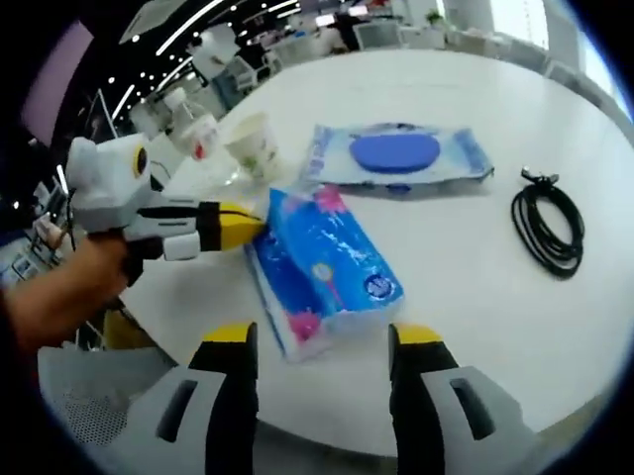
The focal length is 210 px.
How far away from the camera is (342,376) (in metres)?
0.12

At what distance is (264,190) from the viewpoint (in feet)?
0.87

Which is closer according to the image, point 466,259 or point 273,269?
point 466,259

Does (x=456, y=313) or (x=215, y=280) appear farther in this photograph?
(x=215, y=280)

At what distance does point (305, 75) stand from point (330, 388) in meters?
0.84

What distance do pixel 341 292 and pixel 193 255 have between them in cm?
11.8

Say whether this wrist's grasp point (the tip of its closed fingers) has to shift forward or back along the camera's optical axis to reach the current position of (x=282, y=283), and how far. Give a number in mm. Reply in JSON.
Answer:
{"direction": "forward", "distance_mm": 43}

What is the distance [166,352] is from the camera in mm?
173

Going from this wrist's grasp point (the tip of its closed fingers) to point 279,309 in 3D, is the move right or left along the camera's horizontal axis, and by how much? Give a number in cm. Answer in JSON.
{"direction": "left", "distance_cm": 4.6}

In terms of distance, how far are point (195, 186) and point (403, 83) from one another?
494 millimetres

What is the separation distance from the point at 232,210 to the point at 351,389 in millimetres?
182

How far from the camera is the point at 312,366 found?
0.14 meters

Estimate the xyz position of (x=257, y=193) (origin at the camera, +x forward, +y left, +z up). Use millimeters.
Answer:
(268, 85, 54)

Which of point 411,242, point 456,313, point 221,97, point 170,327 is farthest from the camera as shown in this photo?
point 221,97

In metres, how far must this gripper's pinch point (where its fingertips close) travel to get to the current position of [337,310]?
0.01

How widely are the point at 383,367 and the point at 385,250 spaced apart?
0.09 m

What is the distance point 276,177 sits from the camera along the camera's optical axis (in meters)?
0.27

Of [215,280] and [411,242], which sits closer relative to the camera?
[411,242]

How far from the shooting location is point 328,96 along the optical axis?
0.40 m

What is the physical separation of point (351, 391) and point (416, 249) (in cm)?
12.2

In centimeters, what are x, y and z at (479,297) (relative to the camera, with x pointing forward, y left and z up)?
(12.2, -12.1, -4.8)

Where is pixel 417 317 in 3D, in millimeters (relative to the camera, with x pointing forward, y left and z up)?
(133, -70, -60)

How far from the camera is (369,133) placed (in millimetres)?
257

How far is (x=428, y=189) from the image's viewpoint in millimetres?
190

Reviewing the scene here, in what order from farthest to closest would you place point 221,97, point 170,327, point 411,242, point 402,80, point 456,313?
point 221,97
point 402,80
point 170,327
point 411,242
point 456,313

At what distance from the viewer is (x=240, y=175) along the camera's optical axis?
31.0 cm

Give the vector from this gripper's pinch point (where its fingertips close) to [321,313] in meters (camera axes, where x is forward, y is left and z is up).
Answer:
(0.018, 0.011, -0.002)
